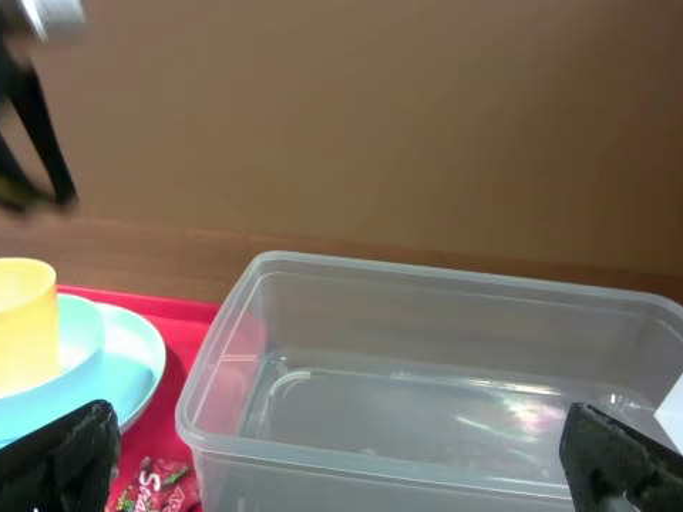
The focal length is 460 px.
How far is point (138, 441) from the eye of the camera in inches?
11.81

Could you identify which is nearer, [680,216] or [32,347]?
[32,347]

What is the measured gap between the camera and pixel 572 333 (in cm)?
35.0

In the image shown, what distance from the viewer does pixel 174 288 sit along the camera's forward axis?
1.577 feet

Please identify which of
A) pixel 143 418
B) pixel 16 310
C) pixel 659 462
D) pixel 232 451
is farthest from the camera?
pixel 143 418

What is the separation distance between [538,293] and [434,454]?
0.137 m

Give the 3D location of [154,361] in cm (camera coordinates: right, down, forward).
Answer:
(-14.1, 8.0, 34.7)

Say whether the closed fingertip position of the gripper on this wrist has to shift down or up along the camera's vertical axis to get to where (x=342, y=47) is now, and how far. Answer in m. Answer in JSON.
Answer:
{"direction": "up", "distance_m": 0.270}

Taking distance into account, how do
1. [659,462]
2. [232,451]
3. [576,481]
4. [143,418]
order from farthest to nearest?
[143,418] > [232,451] > [576,481] > [659,462]

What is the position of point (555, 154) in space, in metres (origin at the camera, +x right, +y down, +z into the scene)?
(0.262, -0.125, 0.564)

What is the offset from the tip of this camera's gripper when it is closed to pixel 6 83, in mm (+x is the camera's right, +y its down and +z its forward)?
(-154, -114, 115)

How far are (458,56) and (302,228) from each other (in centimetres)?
28.3

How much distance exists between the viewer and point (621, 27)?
0.500 m

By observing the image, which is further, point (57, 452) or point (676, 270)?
point (676, 270)

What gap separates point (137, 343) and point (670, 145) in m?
0.625

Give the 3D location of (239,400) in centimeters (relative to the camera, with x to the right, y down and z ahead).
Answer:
(-6.7, 9.4, 30.1)

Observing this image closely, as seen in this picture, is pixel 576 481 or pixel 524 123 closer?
pixel 576 481

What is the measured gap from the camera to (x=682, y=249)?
612 millimetres

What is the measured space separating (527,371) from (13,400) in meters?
0.355

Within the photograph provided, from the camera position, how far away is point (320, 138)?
1.857ft

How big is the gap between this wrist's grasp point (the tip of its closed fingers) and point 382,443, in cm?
24.7

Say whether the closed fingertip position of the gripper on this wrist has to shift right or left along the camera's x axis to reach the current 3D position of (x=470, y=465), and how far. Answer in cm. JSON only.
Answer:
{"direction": "right", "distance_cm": 8.7}

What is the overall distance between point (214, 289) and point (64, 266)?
170mm

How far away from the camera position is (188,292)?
0.478 m

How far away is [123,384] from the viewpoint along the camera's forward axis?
34.2 centimetres

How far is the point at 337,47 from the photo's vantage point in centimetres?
52.0

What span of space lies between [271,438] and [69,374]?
0.135m
